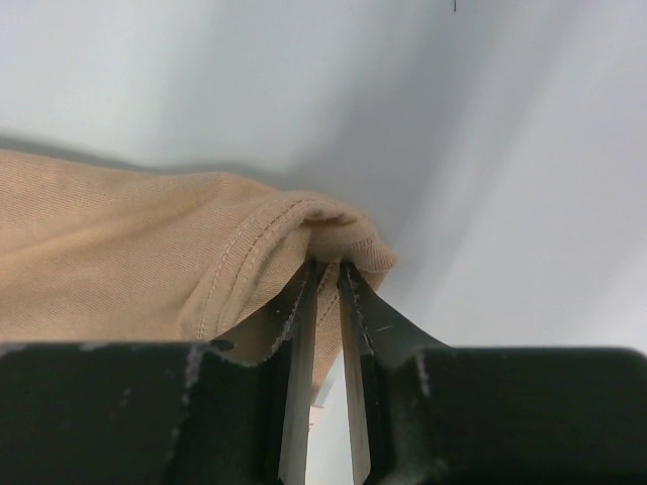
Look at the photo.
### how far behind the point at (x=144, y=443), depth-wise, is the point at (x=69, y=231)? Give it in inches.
4.6 inches

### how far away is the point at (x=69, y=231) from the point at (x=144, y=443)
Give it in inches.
5.7 inches

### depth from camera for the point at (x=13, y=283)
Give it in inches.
6.0 inches

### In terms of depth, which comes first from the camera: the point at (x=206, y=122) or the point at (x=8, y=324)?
the point at (x=206, y=122)

